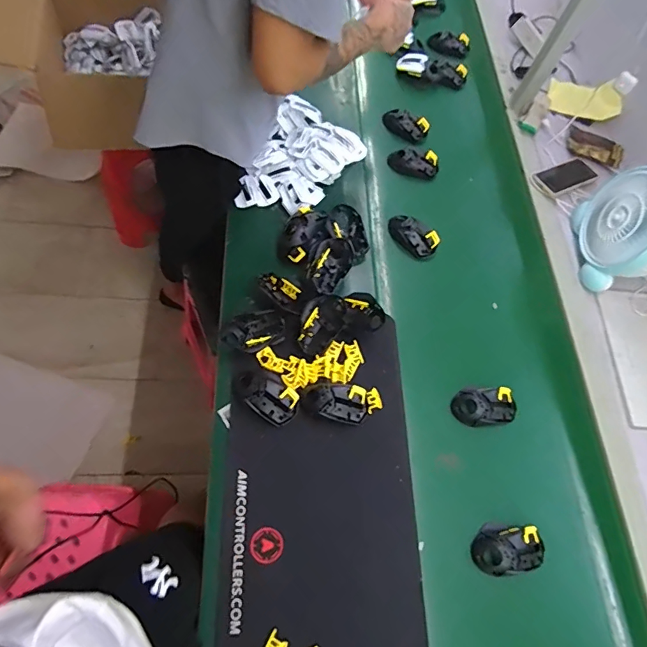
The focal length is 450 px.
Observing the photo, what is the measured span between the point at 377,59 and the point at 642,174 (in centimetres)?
73.8

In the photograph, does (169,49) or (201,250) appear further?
(201,250)

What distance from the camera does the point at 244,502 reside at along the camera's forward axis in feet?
2.355

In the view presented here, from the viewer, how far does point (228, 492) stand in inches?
28.51

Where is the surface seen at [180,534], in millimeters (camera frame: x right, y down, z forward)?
(-223, 329, 701)

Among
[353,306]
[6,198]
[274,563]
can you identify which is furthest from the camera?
[6,198]

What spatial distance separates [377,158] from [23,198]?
153.1 cm

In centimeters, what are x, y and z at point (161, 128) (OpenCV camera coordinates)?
(-29.4, -35.5, 81.9)

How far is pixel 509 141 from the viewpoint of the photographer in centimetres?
117.2

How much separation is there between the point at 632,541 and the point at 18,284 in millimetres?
2056

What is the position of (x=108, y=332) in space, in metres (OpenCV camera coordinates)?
(-0.771, 0.031, 1.615)

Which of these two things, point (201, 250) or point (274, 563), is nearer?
point (274, 563)

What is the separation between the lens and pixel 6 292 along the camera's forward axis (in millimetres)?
1732

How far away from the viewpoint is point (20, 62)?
3.965 feet

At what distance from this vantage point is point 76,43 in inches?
55.39

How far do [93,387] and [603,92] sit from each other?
1.750 m

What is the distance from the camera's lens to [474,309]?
113.9cm

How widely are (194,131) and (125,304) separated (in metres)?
1.035

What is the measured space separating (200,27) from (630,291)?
3.284 feet

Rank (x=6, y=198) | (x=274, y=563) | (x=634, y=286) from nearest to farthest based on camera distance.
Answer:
(x=274, y=563), (x=634, y=286), (x=6, y=198)

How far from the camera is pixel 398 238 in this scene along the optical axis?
3.168 ft

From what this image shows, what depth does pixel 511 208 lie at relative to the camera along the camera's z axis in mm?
1089

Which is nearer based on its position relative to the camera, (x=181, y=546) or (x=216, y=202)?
(x=181, y=546)
